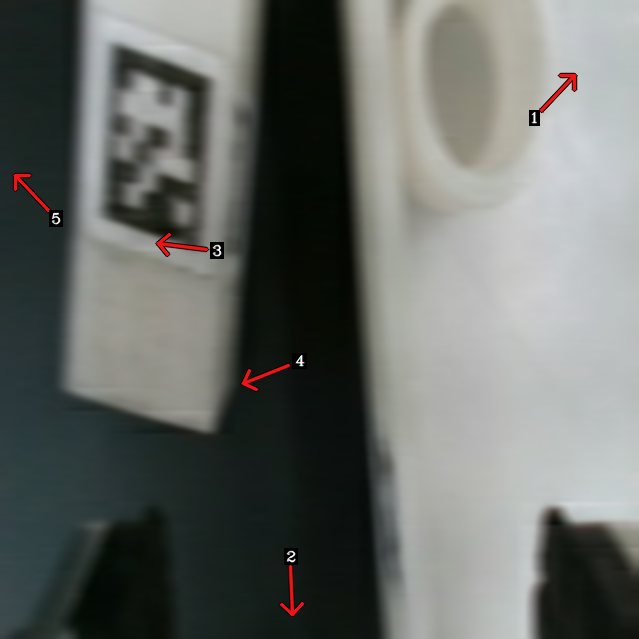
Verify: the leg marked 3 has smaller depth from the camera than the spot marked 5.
Yes

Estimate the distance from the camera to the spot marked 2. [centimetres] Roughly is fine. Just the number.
13

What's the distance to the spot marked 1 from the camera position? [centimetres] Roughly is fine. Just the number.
12

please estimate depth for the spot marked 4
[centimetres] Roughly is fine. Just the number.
12

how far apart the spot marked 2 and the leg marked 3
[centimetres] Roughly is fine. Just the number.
7

